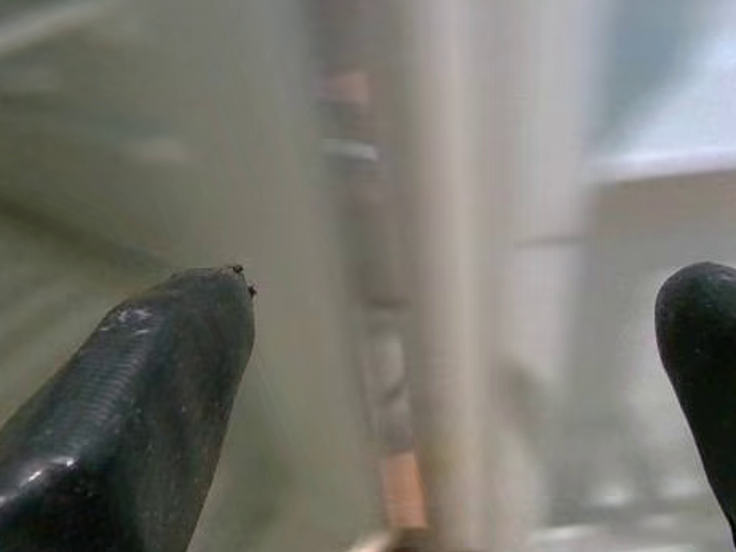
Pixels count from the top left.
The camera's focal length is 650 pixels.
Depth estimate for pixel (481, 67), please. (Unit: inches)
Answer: 9.2 inches
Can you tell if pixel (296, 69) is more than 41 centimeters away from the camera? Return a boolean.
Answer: false
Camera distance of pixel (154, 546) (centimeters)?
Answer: 7.1 centimeters
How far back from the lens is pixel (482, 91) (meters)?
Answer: 0.240 meters
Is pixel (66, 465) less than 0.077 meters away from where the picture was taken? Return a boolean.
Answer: true
